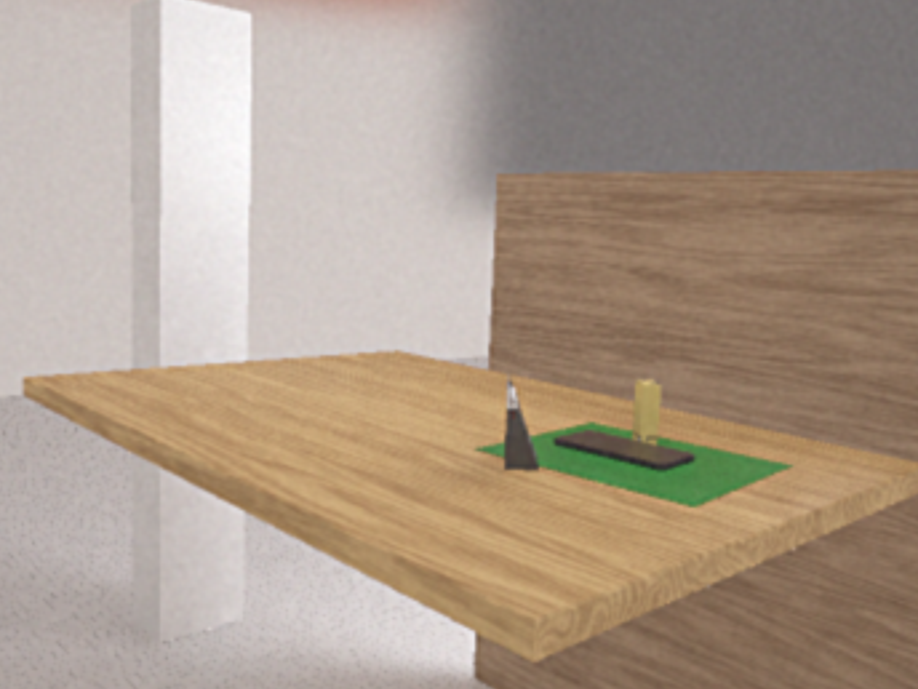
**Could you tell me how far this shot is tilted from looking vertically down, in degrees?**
about 83°

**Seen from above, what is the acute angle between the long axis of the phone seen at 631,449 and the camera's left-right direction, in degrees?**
about 45°

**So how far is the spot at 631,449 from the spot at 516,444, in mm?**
about 148 mm

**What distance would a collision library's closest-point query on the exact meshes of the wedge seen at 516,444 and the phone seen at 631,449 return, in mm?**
about 54 mm

